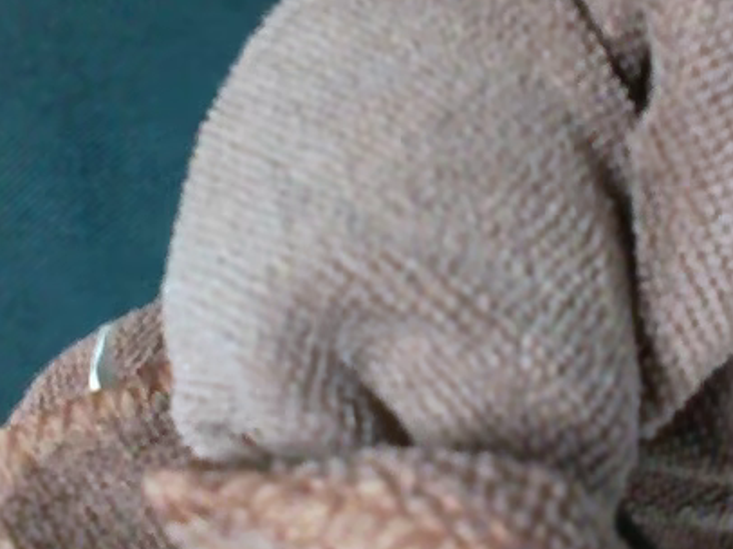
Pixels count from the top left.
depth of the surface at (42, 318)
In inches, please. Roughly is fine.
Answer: 13in
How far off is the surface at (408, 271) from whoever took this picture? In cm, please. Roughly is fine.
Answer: 9cm
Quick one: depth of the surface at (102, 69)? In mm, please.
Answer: 322mm
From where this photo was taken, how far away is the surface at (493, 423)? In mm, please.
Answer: 86mm
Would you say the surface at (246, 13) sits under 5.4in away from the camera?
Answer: No
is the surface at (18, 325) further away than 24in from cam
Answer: No
